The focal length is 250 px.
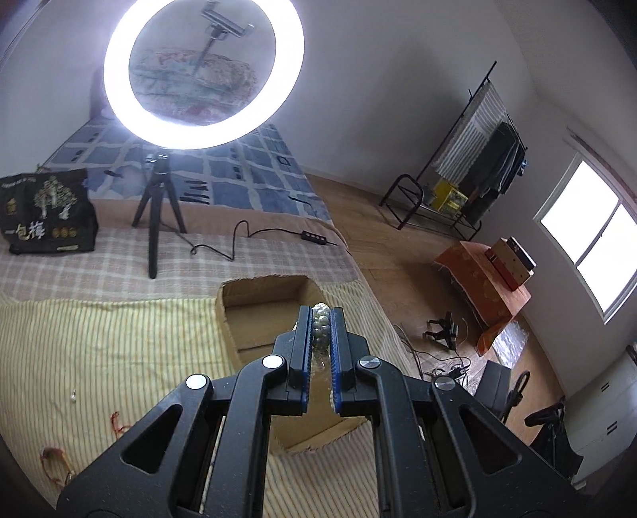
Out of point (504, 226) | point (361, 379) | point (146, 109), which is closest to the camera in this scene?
point (361, 379)

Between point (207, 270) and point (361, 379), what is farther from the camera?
point (207, 270)

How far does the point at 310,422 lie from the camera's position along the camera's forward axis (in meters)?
0.293

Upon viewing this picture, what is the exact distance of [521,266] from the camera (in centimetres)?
138.4

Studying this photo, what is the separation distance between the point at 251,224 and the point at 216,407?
1.754ft

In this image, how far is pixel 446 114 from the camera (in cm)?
177.4

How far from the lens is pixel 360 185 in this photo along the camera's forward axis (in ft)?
7.054

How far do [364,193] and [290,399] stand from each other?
218.7 cm

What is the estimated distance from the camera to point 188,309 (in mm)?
337

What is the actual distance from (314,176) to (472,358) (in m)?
1.717

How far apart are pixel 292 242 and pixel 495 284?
145.8 cm

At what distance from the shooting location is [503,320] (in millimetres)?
1208

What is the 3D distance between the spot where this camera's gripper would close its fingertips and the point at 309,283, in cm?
30.3

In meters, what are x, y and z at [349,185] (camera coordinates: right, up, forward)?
(0.268, 0.585, 2.105)

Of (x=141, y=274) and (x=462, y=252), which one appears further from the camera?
(x=462, y=252)

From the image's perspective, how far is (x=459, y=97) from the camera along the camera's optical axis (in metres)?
1.647

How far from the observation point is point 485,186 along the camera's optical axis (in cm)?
179.2

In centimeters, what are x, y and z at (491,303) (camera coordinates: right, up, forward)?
(112.5, -33.9, 128.8)

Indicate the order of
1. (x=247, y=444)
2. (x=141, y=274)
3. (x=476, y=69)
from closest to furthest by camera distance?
(x=247, y=444) < (x=141, y=274) < (x=476, y=69)

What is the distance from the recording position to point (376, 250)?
57.98 inches

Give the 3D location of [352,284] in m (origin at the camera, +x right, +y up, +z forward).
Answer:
(0.079, -0.077, 0.572)

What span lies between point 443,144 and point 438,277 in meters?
1.035

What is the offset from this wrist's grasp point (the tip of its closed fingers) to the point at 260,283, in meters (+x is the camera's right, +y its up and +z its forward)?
(-0.094, -0.016, 0.255)

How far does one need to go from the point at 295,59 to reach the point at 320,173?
1729 mm

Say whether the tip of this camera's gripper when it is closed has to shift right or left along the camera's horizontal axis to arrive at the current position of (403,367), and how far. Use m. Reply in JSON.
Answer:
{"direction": "right", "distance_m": 0.175}

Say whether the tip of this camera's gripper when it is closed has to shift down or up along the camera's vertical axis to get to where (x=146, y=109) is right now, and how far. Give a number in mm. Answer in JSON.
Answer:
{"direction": "up", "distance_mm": 220}

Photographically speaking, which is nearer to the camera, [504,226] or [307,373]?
[307,373]
